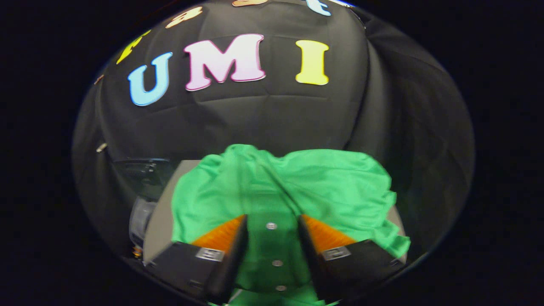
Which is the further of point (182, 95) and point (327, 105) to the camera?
point (327, 105)

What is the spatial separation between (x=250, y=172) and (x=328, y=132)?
636 millimetres

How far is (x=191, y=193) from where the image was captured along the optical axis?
15.9cm

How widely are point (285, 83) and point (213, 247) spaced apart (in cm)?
63.5

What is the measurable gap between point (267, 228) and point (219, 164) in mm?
133

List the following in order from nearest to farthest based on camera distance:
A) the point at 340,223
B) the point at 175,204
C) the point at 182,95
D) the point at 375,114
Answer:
the point at 340,223 → the point at 175,204 → the point at 182,95 → the point at 375,114

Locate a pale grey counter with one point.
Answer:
(158,221)

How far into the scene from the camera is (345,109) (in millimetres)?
618

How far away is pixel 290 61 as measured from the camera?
1.471ft

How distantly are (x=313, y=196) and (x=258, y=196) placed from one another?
6.2 centimetres

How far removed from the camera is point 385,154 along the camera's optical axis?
1.841 feet

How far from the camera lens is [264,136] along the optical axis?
672 millimetres

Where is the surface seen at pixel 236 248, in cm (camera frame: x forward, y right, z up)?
(7.5, -2.8, -7.2)

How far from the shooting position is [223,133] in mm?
629

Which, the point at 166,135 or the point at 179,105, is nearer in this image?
the point at 179,105

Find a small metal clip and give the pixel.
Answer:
(101, 147)

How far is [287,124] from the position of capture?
648 millimetres

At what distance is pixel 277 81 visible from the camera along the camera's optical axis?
1.667ft

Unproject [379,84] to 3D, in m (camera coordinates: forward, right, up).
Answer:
(0.433, 0.504, 0.415)
